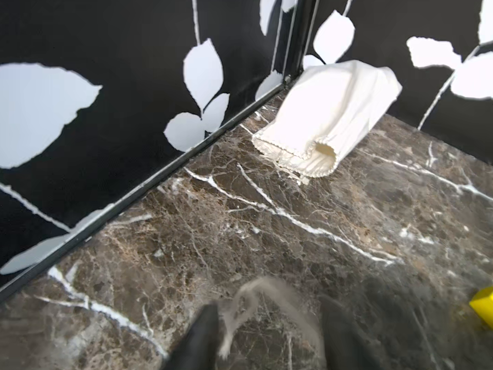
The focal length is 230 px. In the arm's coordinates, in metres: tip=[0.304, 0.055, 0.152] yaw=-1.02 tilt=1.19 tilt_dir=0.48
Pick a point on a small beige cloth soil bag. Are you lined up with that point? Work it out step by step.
Small beige cloth soil bag: at (340, 97)
Where the gripper would land if it went straight down: (240, 356)
Gap right in the picture: about 0.108 m
Gap up in the picture: about 0.268 m
Picture right, in the arm's axes = (cos(yaw), sin(yaw)) = (cos(-1.02), sin(-1.02)) = (0.523, -0.852)
Picture up, in the arm's axes = (-sin(yaw), cos(yaw)) = (0.852, 0.523)
Move = gap right * picture right + gap up * picture up = 0.108 * (0.523, -0.852) + 0.268 * (0.852, 0.523) = (0.285, 0.048) m
New position = tip + move = (0.304, 0.055) + (0.285, 0.048) = (0.589, 0.103) m
Length of the move = sqrt(0.285^2 + 0.048^2) = 0.289 m
Lined up (within 0.02 m)? 0.289 >= 0.02, so no
